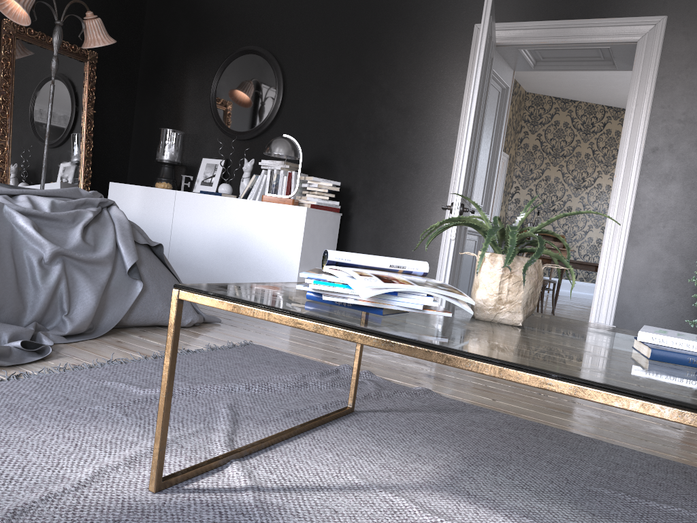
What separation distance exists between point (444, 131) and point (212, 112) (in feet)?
8.34

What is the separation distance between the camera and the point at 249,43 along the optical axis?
237 inches

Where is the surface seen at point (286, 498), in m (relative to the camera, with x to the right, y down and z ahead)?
(-0.17, 0.62, 1.68)

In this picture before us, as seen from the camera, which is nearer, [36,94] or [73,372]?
[73,372]

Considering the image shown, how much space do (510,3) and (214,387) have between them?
387cm

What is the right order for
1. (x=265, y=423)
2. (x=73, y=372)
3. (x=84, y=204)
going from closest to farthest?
(x=265, y=423) < (x=73, y=372) < (x=84, y=204)

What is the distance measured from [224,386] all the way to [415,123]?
10.8 ft

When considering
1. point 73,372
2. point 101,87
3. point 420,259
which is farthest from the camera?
point 101,87

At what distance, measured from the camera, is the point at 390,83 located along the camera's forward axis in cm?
525

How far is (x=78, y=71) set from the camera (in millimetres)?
6100

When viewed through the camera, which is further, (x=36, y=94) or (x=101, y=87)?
(x=101, y=87)

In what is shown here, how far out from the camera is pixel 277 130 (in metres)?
5.84

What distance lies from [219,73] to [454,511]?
17.8ft

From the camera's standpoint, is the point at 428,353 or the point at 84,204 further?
the point at 84,204

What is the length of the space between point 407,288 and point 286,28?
16.4 feet

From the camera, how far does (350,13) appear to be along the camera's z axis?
5.45m

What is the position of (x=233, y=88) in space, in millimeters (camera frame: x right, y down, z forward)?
(-1154, -1857, 6071)

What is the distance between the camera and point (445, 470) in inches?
80.3

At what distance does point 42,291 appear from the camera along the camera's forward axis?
9.95 ft

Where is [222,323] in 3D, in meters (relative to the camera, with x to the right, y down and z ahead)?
(-0.86, 0.34, 4.15)

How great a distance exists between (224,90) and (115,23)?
149cm

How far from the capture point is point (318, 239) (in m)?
5.12

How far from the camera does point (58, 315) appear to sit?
10.3ft
